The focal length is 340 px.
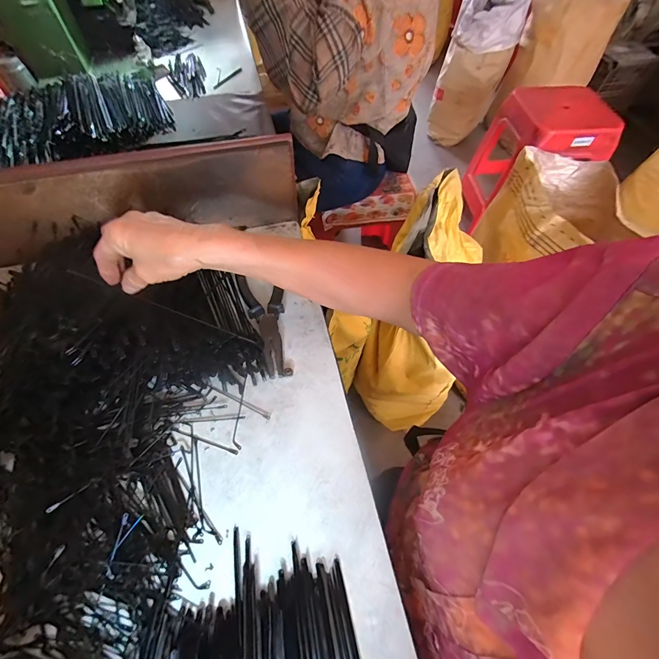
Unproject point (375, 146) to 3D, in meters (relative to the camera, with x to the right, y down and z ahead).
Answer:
(0.107, -0.421, 0.774)

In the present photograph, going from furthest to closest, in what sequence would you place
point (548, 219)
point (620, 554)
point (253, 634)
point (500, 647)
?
point (548, 219) > point (253, 634) > point (500, 647) > point (620, 554)

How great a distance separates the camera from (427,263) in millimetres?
321

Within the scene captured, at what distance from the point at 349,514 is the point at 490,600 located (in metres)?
0.131

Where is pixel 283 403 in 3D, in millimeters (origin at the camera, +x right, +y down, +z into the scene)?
(-48, 78, 355)

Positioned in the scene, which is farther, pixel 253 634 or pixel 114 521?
pixel 114 521

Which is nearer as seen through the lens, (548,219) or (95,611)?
(95,611)

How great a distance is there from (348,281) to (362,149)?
1.903 feet

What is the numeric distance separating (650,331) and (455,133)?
2.064m

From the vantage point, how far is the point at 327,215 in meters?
0.921

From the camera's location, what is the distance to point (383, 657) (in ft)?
0.833

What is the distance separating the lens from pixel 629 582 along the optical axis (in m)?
0.142

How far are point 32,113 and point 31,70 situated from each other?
0.170m

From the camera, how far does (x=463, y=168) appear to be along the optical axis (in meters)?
1.824

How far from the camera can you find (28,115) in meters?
0.553

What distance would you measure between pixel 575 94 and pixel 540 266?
56.31 inches

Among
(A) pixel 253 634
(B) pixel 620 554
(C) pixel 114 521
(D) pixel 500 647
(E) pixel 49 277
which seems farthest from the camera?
(E) pixel 49 277

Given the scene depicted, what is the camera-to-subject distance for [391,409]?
101.9 centimetres

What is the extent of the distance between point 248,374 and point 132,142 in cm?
49.2

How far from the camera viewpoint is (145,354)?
343 millimetres

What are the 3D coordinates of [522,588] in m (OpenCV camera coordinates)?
(0.104, 0.139, 0.181)

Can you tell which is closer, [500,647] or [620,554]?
[620,554]

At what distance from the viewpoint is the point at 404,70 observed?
0.661 metres
